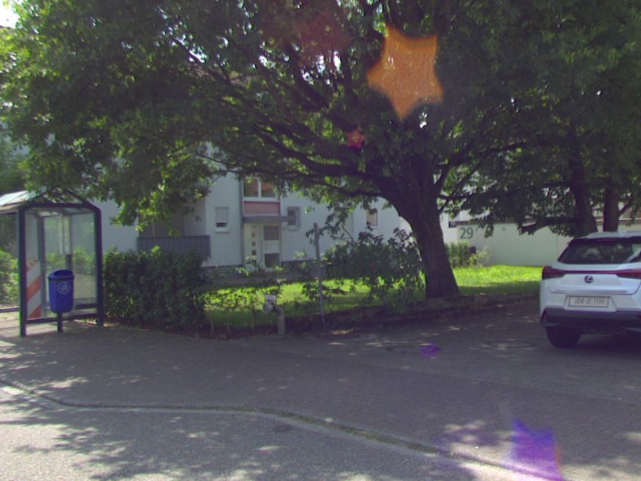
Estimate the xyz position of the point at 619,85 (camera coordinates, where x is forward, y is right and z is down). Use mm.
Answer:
(14401, 6379, -3213)

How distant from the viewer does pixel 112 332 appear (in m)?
12.8

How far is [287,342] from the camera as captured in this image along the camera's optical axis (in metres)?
10.3

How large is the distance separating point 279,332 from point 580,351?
182 inches

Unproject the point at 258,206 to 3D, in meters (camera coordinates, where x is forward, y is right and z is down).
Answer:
(31.13, -2.65, -1.45)

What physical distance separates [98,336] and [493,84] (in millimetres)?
7781

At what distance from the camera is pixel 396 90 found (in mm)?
12269

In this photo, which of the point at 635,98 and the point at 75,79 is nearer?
the point at 75,79

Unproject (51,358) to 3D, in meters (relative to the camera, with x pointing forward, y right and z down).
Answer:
(10.18, -3.71, 1.60)

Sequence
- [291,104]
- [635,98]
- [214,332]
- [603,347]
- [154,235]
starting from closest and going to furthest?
[603,347] < [214,332] < [291,104] < [635,98] < [154,235]

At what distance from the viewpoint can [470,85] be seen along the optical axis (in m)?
11.9

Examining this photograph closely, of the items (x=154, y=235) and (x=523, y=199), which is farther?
(x=154, y=235)

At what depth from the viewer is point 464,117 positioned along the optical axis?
12138 millimetres

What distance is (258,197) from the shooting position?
103ft

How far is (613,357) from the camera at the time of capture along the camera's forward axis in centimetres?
801

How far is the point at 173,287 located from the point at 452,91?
5971 mm

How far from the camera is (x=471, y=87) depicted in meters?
11.9

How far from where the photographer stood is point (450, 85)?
11491 mm

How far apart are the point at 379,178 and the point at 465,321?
11.1 feet

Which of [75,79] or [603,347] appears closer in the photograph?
[603,347]

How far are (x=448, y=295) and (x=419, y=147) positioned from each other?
3288mm

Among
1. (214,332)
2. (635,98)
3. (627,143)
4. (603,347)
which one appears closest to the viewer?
(603,347)

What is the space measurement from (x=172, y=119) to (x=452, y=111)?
15.1ft
